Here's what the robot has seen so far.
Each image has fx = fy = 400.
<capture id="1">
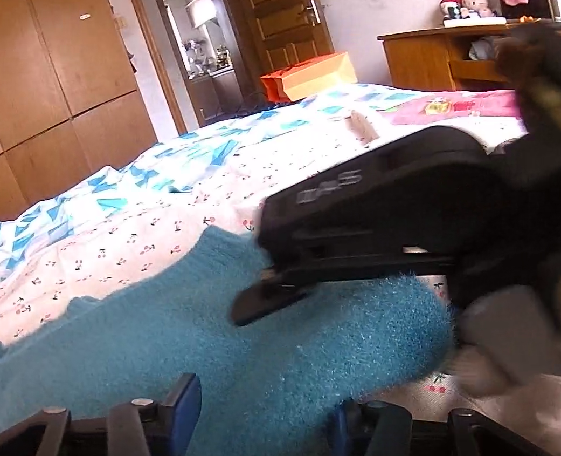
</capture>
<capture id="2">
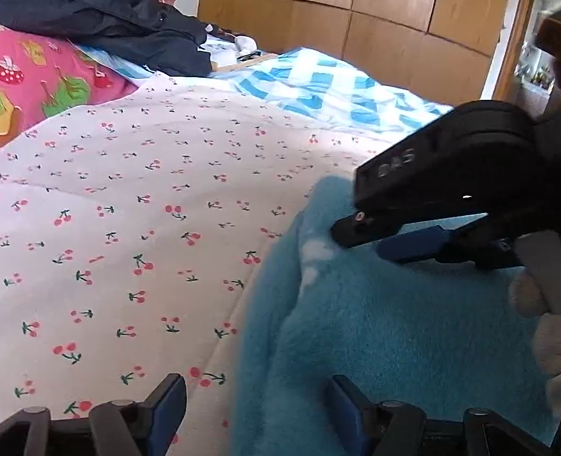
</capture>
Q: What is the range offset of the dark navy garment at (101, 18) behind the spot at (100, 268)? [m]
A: 0.298
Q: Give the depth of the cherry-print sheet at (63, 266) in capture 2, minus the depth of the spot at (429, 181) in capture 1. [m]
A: 0.128
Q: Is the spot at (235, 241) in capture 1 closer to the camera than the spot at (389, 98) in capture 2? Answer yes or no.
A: yes
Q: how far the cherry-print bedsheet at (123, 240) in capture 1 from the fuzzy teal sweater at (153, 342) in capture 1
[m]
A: 0.238
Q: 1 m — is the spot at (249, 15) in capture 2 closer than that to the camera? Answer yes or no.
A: no
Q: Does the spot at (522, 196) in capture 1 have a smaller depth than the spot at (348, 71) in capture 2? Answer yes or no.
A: yes
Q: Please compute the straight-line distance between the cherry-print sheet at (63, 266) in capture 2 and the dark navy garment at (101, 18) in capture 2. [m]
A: 0.494
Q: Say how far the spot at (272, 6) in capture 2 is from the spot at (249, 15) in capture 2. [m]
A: 0.135
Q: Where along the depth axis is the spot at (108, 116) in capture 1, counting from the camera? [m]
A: 2.021
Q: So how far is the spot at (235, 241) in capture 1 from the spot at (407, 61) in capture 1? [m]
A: 1.443
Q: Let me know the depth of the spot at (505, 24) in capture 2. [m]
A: 1.855
